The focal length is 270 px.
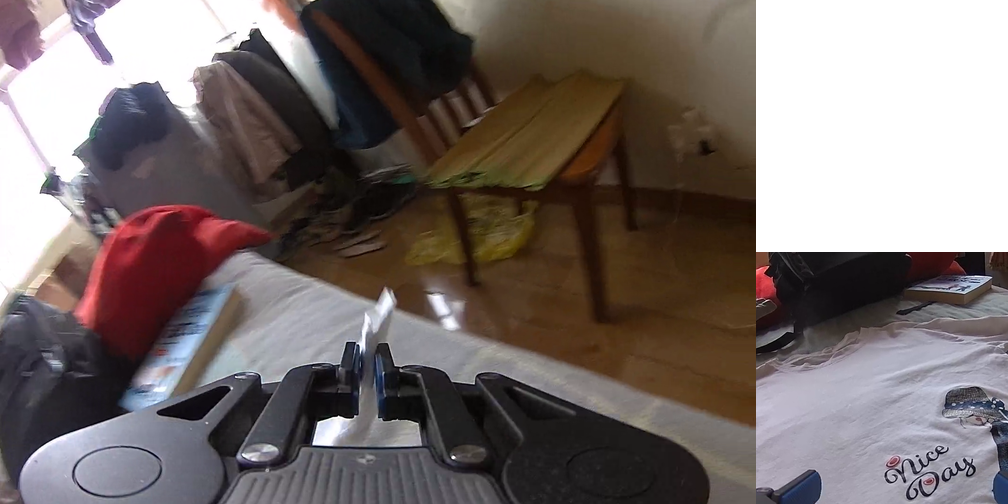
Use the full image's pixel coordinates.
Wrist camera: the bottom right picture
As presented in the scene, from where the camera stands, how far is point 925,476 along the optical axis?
0.213 meters

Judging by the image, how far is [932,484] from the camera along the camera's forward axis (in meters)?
0.205

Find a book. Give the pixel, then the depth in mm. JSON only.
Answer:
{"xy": [950, 288], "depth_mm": 703}

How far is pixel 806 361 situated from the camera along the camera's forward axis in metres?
0.458

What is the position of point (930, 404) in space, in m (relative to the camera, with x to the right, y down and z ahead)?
(0.054, 0.029, 0.292)

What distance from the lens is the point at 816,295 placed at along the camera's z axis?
0.573 metres

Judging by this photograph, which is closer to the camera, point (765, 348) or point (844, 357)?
point (844, 357)

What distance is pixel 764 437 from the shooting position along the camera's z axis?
0.944ft

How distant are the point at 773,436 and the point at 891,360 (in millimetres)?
199

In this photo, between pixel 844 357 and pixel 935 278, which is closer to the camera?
pixel 844 357

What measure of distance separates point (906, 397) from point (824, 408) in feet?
0.325

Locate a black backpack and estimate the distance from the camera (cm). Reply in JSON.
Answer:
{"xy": [835, 257], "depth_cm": 57.5}

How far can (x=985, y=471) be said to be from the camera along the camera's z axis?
20.5 centimetres

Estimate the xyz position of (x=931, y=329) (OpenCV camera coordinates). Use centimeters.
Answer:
(8.8, -9.0, 48.1)

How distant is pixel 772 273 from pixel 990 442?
66.1cm

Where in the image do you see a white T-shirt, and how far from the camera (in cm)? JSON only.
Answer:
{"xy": [853, 404], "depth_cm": 31.5}

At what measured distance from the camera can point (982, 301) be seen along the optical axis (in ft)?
2.150

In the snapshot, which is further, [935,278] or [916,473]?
[935,278]

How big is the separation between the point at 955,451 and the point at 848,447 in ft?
0.341

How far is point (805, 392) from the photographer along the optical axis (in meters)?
0.361
